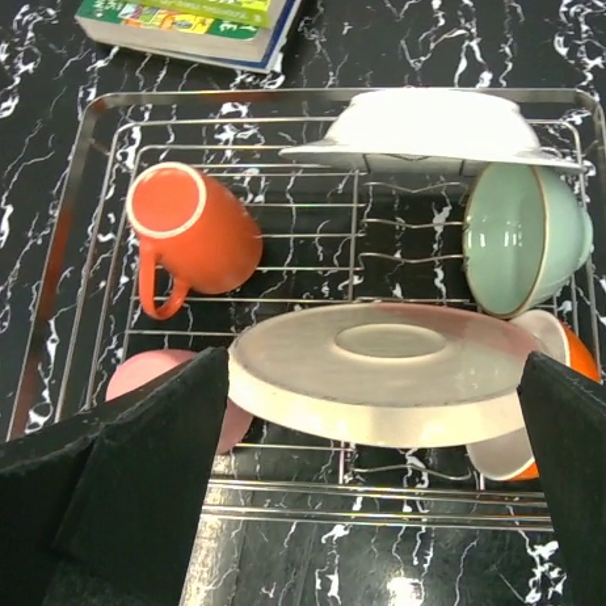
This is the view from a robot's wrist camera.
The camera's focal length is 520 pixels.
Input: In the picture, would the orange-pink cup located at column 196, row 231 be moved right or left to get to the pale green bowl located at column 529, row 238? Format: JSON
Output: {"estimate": "right"}
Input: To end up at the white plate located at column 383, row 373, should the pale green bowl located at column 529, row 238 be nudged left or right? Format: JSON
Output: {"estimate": "left"}
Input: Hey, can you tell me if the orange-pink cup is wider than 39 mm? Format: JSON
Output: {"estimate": true}
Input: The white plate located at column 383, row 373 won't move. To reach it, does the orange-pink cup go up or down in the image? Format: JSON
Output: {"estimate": "down"}
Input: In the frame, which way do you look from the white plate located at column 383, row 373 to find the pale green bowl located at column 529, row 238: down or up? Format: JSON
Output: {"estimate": "up"}
